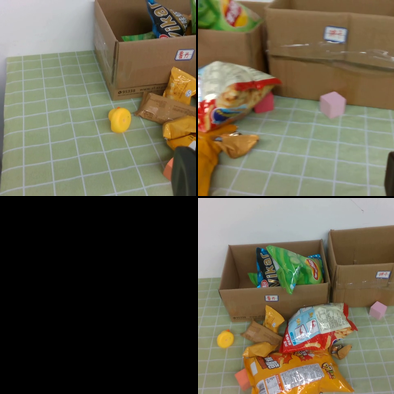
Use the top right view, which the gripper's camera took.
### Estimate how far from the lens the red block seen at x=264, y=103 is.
19.1 inches.

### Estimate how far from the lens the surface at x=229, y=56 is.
18.6 inches.

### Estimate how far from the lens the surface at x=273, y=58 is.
19.2 inches.

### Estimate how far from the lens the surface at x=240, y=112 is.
16.5 inches.

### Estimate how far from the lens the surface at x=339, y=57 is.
17.7 inches.

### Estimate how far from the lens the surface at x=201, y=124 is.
15.6 inches.

